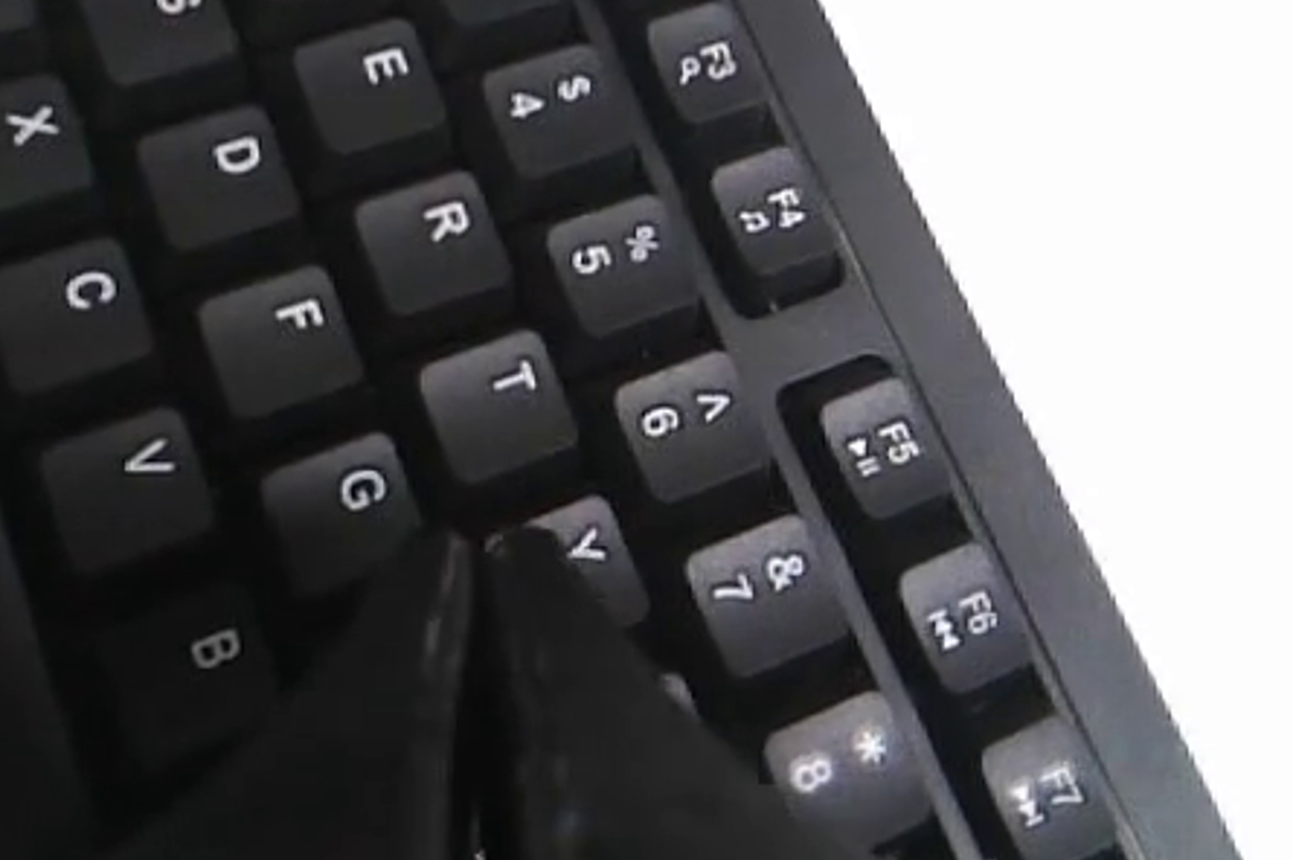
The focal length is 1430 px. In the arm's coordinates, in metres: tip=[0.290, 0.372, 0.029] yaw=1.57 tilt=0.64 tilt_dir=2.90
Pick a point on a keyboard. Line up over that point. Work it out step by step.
Keyboard: pixel (155, 140)
Going straight down, the gripper lands at: (428, 705)
Error right in the image ≈ -0.030 m
Error up in the image ≈ 0.056 m
Image right, in the arm's axes = (cos(yaw), sin(yaw)) = (cos(1.57), sin(1.57)) = (0.001, 1.000)
Image up, in the arm's axes = (-sin(yaw), cos(yaw)) = (-1.000, 0.001)
Move = error right × image right + error up × image up = -0.030 × (0.001, 1.000) + 0.056 × (-1.000, 0.001) = (-0.056, -0.030) m
Target = tip + move = (0.290, 0.372) + (-0.056, -0.030) = (0.234, 0.342) m
Distance to move = √((-0.056)² + (-0.030)²) = 0.064 m
Lined up to begin with (within 0.02 m)? 0.064 ≥ 0.02, so no
